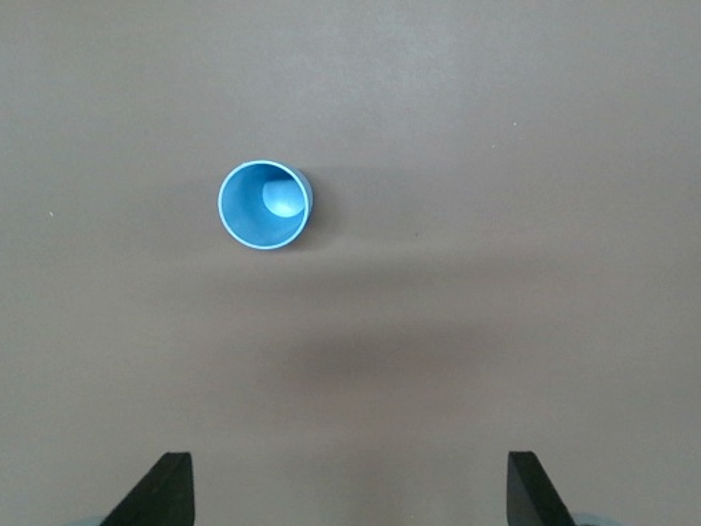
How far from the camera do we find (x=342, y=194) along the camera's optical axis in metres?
0.579

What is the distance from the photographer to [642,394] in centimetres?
61.1

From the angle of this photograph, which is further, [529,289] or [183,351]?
[183,351]

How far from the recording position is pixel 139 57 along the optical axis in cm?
55.8

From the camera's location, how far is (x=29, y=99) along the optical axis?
0.575m

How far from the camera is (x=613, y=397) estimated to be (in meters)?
0.613

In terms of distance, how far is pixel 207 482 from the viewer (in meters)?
0.670

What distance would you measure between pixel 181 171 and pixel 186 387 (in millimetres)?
252

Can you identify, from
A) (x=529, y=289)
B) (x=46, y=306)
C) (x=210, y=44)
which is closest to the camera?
(x=210, y=44)

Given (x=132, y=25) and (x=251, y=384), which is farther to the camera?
(x=251, y=384)

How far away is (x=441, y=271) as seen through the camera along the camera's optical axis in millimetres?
592

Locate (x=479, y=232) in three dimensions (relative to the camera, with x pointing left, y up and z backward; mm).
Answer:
(-143, 34, -579)

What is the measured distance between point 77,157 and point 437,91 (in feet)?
1.274

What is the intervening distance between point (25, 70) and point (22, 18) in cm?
5.0

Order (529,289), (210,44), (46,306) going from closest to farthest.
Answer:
1. (210,44)
2. (529,289)
3. (46,306)

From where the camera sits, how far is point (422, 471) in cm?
65.0

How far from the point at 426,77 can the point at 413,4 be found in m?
0.071

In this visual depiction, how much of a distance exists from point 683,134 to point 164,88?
54.8cm

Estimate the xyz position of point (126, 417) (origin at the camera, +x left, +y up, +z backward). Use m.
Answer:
(0.268, -0.186, -0.657)

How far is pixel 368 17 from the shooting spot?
535 mm

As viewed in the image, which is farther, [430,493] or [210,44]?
[430,493]

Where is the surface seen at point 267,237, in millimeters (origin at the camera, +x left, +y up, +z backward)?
(80, 25, -533)

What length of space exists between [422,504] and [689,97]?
0.561m
